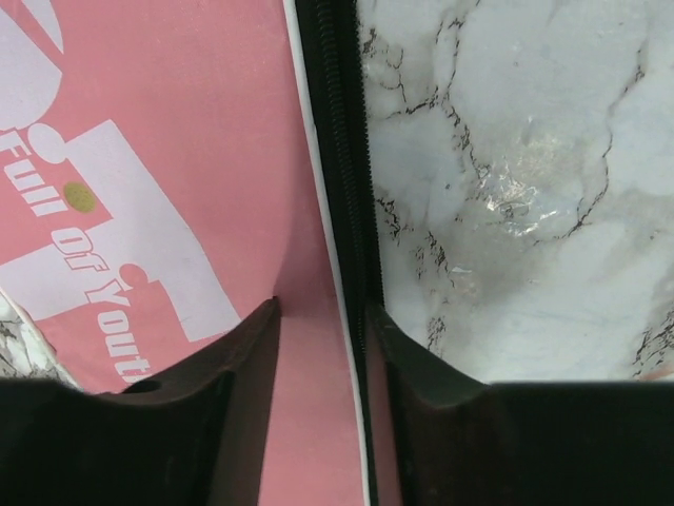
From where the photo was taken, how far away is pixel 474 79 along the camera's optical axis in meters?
0.116

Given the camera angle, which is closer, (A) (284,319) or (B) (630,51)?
(B) (630,51)

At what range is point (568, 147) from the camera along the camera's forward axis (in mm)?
119

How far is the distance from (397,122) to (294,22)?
0.040 m

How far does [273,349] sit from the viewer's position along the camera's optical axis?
0.132 meters

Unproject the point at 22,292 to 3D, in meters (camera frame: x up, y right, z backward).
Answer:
(-0.015, -0.138, -0.177)

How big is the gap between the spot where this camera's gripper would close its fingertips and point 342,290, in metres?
0.011

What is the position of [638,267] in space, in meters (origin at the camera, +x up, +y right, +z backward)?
(-0.003, 0.097, -0.132)

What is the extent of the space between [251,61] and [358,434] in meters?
0.155

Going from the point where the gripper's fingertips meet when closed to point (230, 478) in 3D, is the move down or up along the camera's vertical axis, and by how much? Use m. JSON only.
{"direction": "down", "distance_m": 0.025}

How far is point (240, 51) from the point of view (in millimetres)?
113

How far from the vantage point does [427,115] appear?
0.403ft

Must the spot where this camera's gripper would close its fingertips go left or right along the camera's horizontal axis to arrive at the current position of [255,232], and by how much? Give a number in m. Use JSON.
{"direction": "left", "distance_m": 0.022}

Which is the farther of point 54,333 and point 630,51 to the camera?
point 54,333

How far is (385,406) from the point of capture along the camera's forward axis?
8.4 cm

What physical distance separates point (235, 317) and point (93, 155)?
74 millimetres

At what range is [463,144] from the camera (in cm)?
12.5

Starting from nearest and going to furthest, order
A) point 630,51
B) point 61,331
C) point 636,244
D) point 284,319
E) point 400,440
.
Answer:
point 400,440 → point 630,51 → point 636,244 → point 284,319 → point 61,331

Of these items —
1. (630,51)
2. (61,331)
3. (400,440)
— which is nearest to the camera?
(400,440)

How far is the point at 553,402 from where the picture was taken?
33mm

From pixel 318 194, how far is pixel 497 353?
0.306ft

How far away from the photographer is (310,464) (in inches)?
7.72

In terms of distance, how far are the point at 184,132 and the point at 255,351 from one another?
0.232ft

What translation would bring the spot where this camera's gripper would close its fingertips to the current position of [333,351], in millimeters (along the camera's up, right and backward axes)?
(-18, 4, -13)

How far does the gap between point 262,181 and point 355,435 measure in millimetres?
122

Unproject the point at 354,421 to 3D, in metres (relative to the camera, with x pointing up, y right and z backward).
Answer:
(-0.072, 0.006, -0.181)

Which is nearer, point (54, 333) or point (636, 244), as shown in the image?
point (636, 244)
